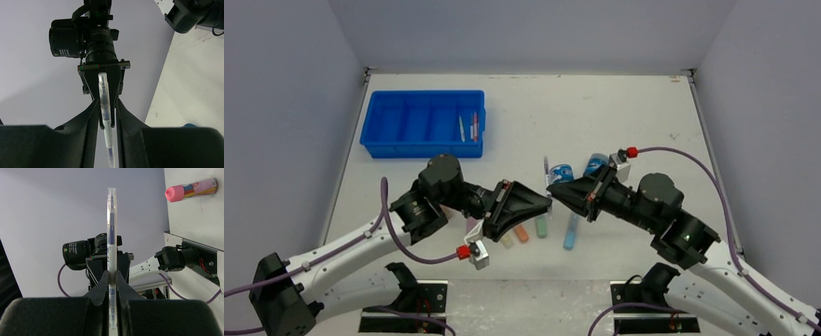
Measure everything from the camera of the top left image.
the pen seen at (103,102) fingertip range: 0.5 inches.
